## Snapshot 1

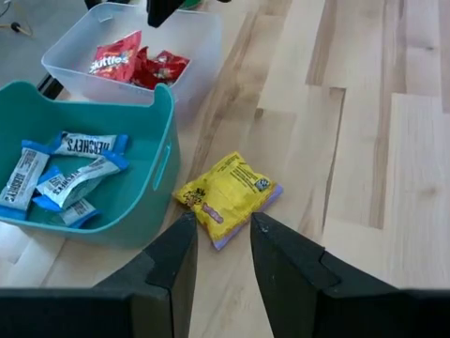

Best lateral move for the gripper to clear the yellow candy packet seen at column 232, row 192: left.
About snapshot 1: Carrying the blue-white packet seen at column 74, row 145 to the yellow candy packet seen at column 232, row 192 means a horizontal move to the right in the frame.
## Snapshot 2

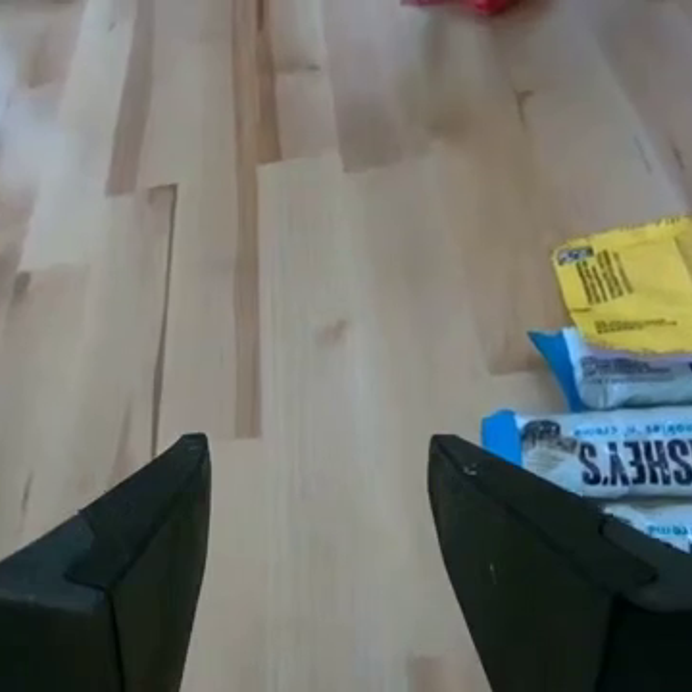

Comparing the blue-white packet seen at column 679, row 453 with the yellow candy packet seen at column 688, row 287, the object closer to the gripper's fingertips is the blue-white packet.
